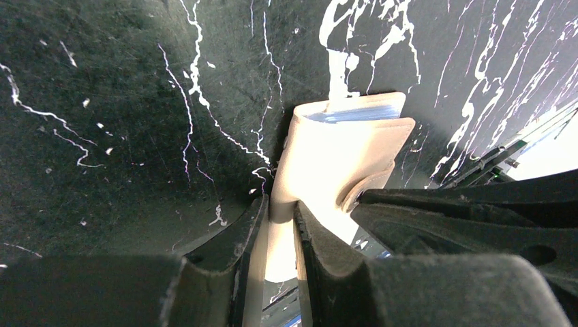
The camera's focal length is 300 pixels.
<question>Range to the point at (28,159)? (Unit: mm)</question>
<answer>Close to 78mm.</answer>
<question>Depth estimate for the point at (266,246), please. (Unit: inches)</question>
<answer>About 6.3in from the camera.</answer>
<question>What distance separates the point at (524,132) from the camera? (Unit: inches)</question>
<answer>It's roughly 15.8in from the lens.</answer>
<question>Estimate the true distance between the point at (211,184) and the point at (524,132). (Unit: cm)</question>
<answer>46.0cm or so.</answer>
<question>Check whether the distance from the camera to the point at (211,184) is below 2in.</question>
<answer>nope</answer>
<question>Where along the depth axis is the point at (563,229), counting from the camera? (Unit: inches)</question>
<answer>Estimated at 3.8in.</answer>
